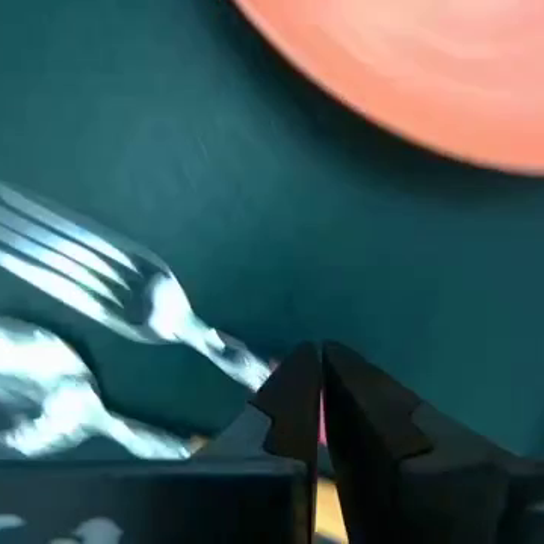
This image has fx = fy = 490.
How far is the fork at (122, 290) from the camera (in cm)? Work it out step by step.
Physical size ≈ 2.9 cm
Endpoints: (104, 325), (145, 249)
Apparent size = √((145 - 104)² + (325 - 249)²) = 86 px
Depth = focal length × physical size / apparent size = 490 × 2.9 / 86 = 16.5 cm
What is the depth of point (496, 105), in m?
0.164
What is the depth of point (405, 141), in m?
0.175
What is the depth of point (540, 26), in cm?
17.1
